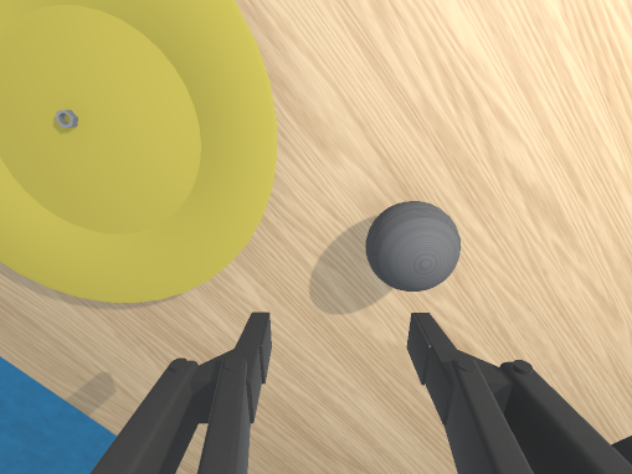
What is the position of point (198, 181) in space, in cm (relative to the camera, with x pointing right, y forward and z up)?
(-7.8, 21.8, 3.6)

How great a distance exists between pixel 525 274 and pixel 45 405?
193.7 cm

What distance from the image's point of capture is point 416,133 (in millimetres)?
216

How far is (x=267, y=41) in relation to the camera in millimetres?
198

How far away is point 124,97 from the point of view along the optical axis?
0.663 ft

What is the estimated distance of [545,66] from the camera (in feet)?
0.672

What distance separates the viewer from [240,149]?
206mm

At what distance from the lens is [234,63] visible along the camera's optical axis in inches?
7.47

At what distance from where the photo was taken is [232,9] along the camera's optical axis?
0.180m

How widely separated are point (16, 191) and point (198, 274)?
131 millimetres

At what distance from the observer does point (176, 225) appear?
22.6cm

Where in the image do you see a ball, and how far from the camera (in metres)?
[412, 246], 0.182 metres

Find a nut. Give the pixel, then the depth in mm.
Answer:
(62, 119), 203 mm

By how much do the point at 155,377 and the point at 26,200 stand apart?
16.7 cm

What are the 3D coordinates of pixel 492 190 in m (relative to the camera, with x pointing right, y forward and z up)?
(0.118, 0.228, 0.031)

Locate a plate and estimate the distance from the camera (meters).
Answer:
(134,98), 0.203 meters

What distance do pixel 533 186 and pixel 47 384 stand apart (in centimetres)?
41.8
